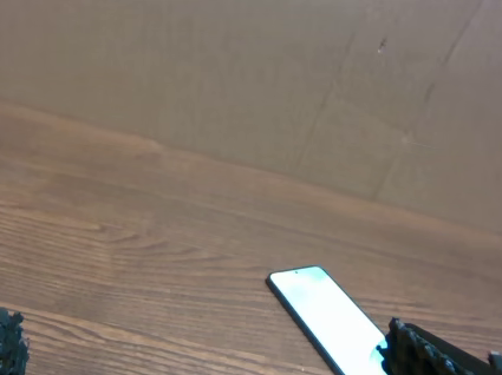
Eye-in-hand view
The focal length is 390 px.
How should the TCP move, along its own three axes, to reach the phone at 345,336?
right: 12.2 cm, down: 18.5 cm, forward: 18.4 cm
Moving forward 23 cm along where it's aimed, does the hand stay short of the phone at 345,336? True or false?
false
